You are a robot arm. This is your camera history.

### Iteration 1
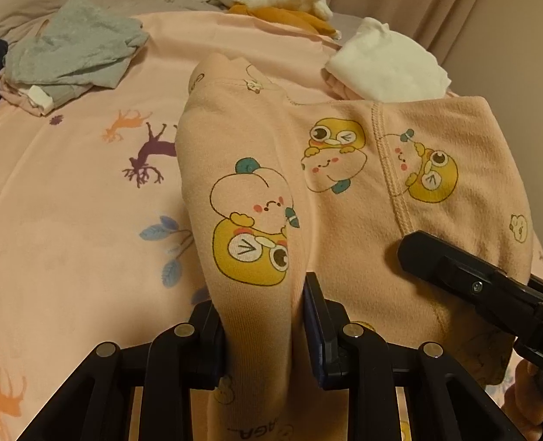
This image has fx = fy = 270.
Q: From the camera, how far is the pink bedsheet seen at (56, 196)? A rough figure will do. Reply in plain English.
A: 22 cm, roughly.
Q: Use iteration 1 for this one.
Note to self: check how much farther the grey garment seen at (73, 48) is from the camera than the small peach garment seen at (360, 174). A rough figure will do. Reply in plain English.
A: 16 cm.
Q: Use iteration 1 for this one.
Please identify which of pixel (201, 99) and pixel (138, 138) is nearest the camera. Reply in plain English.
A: That's pixel (201, 99).

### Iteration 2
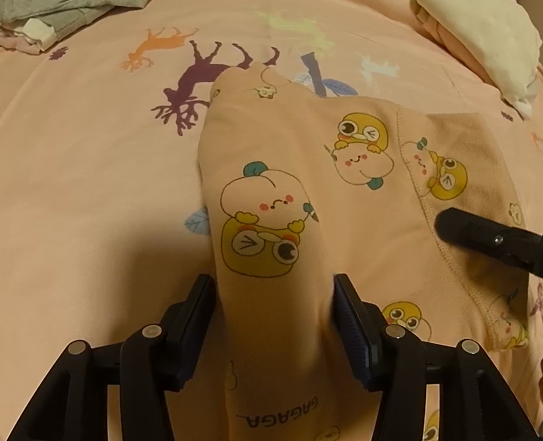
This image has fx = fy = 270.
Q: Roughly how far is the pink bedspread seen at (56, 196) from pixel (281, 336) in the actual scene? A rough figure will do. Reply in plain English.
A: Looks like 15 cm.
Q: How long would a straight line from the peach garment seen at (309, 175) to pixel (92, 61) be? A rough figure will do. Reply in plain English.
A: I'd say 22 cm.
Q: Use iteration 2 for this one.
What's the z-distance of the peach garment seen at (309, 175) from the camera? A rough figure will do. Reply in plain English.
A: About 12 cm.
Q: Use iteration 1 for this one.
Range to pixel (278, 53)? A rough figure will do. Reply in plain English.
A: Somewhere near 47 cm.
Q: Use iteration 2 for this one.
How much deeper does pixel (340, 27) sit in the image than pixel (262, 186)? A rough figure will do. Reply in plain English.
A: The gap is 14 cm.
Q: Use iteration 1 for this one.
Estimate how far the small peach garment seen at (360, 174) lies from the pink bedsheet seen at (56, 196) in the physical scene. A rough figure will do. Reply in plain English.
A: Looks like 29 cm.
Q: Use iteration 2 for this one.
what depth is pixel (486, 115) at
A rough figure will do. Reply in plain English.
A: Somewhere near 25 cm.
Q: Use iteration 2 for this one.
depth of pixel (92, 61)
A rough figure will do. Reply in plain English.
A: Approximately 17 cm.
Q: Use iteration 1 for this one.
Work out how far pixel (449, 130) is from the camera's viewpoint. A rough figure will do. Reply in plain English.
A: Maybe 13 cm.
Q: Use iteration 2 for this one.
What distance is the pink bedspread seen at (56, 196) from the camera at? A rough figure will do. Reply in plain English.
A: 12 cm.
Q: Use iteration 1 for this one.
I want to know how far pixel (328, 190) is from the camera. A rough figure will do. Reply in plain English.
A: That's 14 cm.
